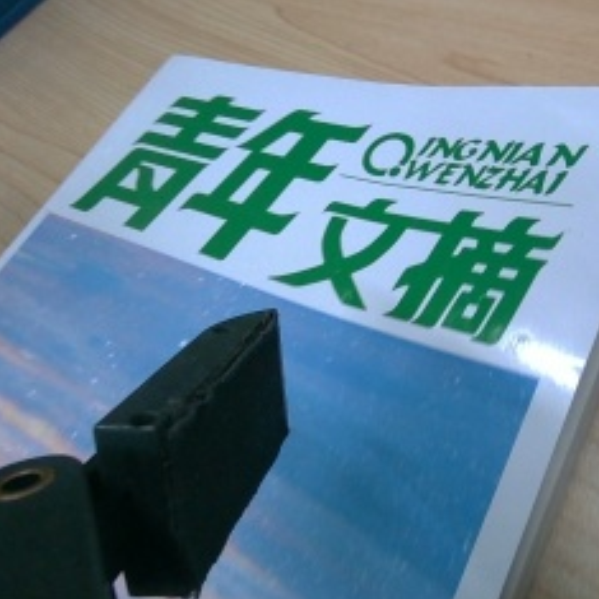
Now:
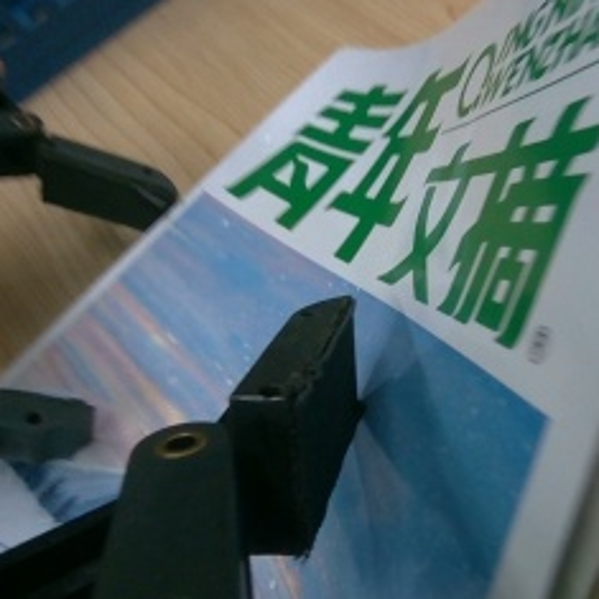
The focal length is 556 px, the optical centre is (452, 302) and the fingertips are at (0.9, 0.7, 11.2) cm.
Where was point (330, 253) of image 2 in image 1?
[194, 250]
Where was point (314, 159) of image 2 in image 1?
[160, 163]
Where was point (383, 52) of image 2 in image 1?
[222, 63]
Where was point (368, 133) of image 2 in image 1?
[219, 141]
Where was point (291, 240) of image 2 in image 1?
[146, 240]
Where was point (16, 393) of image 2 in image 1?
out of view
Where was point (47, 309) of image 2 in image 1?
out of view
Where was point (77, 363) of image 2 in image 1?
out of view
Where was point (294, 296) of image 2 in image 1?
[156, 292]
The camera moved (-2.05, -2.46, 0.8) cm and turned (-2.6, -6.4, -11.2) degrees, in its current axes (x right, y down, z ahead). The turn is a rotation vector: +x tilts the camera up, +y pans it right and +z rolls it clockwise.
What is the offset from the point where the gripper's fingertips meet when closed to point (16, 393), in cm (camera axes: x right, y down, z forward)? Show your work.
Match in image 1: out of view, so can't triangulate
Depth by eye ≈ 13.0 cm
Right of the camera = (x − centre x) × depth / focal length = (16 − 452) × 13.0 / 556 = -10.2 cm
Down from the camera = (y − centre y) × depth / focal length = (393 − 302) × 13.0 / 556 = 2.1 cm
From the fingertips = (right, down, depth) − fingertips = (-10.2, 2.1, 13.0) − (0.9, 0.7, 11.2) = (-11.1, 1.4, 1.8) cm
Is that point where the fingertips would close? no
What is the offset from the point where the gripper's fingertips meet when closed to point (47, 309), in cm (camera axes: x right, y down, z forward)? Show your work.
Match in image 1: out of view, so can't triangulate
Depth by eye ≈ 20.0 cm
Right of the camera = (x − centre x) × depth / focal length = (47 − 452) × 20.0 / 556 = -14.6 cm
Down from the camera = (y − centre y) × depth / focal length = (309 − 302) × 20.0 / 556 = 0.3 cm
From the fingertips = (right, down, depth) − fingertips = (-14.6, 0.3, 20.0) − (0.9, 0.7, 11.2) = (-15.5, -0.4, 8.8) cm
Is that point where the fingertips would close? no
